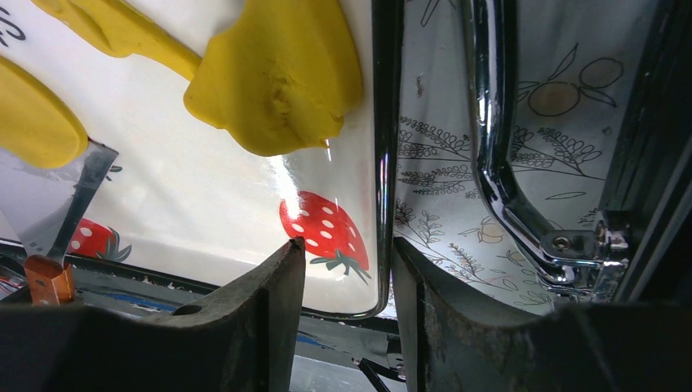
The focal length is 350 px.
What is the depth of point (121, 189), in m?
0.18
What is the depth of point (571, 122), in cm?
9.3
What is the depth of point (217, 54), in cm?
9.0
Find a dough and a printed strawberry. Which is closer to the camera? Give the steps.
Dough: at (275, 89), depth ≈ 9.4 cm
Printed strawberry: at (95, 242), depth ≈ 24.1 cm
Depths: 9.4 < 24.1
Answer: dough
